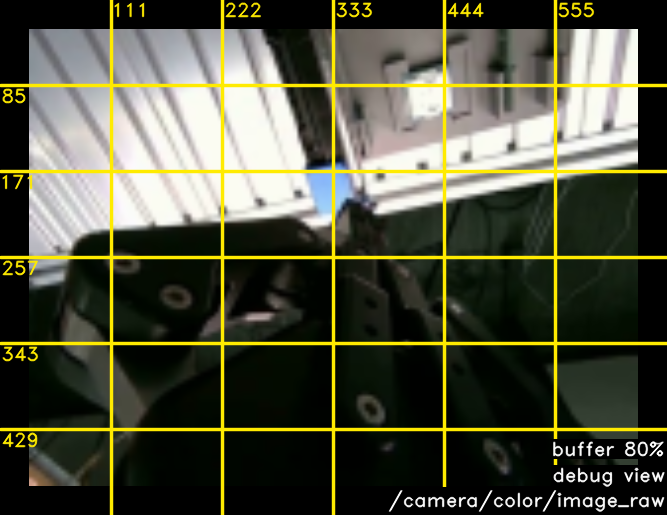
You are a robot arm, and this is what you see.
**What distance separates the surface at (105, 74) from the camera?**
0.305 m

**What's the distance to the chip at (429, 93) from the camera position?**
0.289 m

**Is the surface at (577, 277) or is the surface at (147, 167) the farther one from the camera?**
the surface at (577, 277)

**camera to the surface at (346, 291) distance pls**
0.095 m

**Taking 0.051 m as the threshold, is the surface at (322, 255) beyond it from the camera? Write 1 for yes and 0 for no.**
1

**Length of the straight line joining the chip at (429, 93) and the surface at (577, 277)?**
1.438 m

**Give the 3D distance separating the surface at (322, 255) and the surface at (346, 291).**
0.026 m

